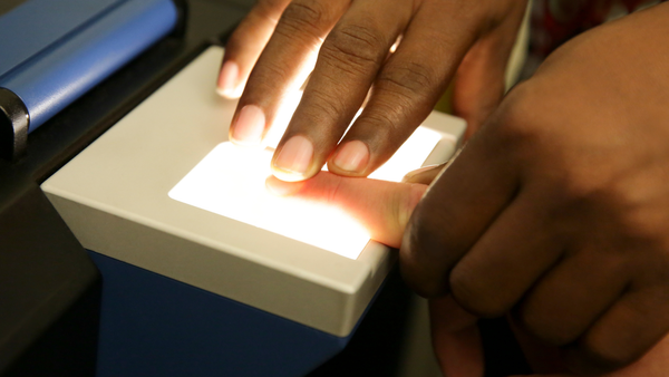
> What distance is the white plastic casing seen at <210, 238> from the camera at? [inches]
Roughly 11.8 inches from the viewpoint.
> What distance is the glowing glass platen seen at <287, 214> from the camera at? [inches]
Roughly 12.5 inches from the viewpoint.
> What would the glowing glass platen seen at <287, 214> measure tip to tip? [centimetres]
9.2 centimetres end to end.
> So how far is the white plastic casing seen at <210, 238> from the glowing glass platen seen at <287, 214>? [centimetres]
Approximately 3.2 centimetres.
